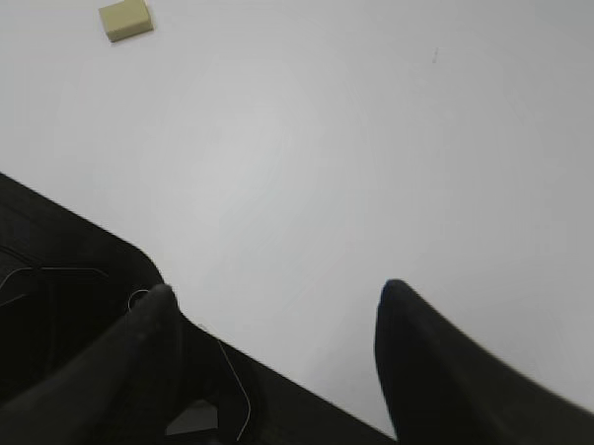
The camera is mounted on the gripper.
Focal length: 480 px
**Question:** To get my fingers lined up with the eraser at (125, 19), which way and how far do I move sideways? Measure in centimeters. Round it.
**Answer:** 10 cm to the left, more or less.

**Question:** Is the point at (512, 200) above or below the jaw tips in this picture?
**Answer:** The point at (512, 200) appears above the jaw tips in the picture.

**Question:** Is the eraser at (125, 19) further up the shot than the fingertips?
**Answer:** Yes.

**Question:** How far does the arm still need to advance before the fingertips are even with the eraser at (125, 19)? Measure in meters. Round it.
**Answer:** Around 0.26 m to go.

